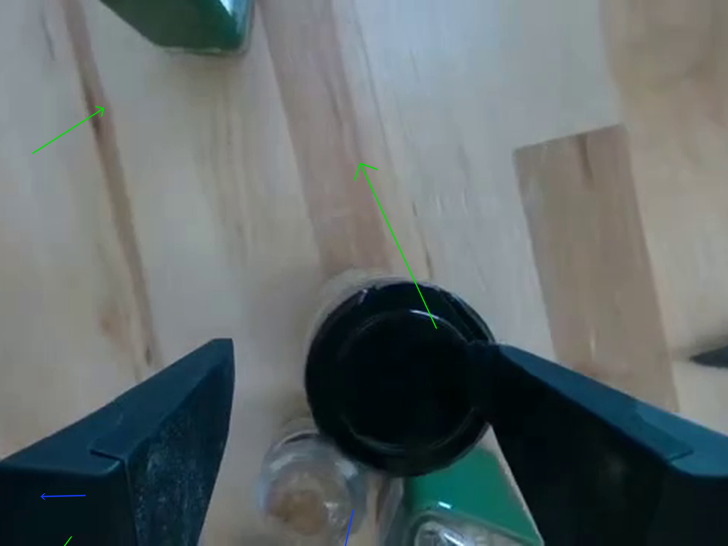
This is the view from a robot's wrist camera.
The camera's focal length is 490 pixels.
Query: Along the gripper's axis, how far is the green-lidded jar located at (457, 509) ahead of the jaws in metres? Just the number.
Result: 0.016
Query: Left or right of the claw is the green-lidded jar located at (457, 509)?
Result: right
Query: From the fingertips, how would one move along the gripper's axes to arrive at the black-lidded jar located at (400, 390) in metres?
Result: right: 0.009, down: 0.008 and back: 0.000
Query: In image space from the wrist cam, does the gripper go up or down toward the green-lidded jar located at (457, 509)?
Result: down
